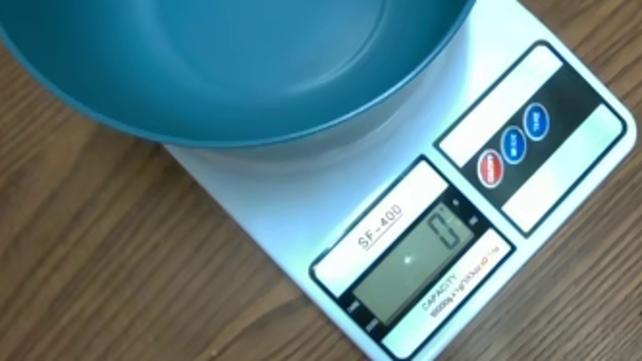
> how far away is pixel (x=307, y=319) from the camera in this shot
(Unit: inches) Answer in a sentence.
The estimated depth of pixel (x=307, y=319) from the camera is 10.7 in.
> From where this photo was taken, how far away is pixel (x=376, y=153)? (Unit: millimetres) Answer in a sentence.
The distance from the camera to pixel (x=376, y=153) is 258 mm.
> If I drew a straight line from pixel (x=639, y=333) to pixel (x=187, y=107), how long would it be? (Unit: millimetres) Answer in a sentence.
From pixel (x=639, y=333) to pixel (x=187, y=107) it is 208 mm.
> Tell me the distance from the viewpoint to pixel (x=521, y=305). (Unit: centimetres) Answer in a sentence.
Measured from the camera, pixel (x=521, y=305) is 26.1 cm away.
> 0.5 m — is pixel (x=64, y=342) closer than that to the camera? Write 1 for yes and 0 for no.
1
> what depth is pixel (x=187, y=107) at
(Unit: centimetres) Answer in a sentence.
The camera sees pixel (x=187, y=107) at a depth of 24.7 cm.
